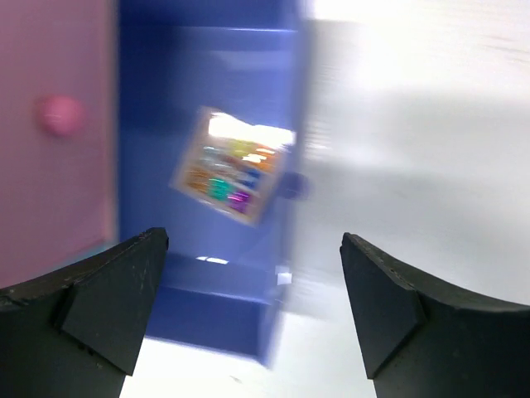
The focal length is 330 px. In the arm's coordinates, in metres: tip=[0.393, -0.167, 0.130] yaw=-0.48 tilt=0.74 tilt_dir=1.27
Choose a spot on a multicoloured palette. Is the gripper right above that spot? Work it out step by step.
Multicoloured palette: at (230, 169)
Spot straight below the gripper: (282, 200)
Error right in the picture ≈ -0.043 m
Error up in the picture ≈ 0.024 m
Picture right, in the arm's axes = (cos(yaw), sin(yaw)) = (cos(-0.48), sin(-0.48)) = (0.887, -0.462)
Picture up, in the arm's axes = (-sin(yaw), cos(yaw)) = (0.462, 0.887)
Move = error right × picture right + error up × picture up = -0.043 × (0.887, -0.462) + 0.024 × (0.462, 0.887) = (-0.027, 0.041) m
Goal = tip + move = (0.393, -0.167) + (-0.027, 0.041) = (0.366, -0.126) m
Length of the move = √((-0.027)² + 0.041²) = 0.049 m
Lined up (within 0.02 m)? 0.049 ≥ 0.02, so no
